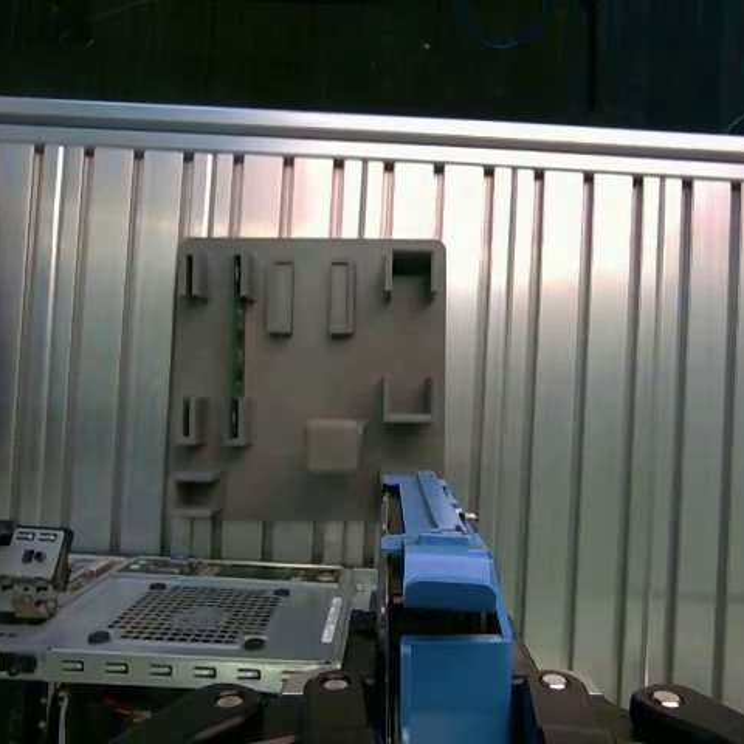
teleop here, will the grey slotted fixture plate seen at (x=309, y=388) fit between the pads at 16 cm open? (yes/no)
no
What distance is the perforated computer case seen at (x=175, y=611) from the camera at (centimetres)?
35.9
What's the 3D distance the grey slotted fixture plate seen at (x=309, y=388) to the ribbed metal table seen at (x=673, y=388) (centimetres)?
28.6
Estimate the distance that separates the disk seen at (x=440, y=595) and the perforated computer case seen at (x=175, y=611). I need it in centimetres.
29.5
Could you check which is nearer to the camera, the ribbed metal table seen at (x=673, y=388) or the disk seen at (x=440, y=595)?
disk
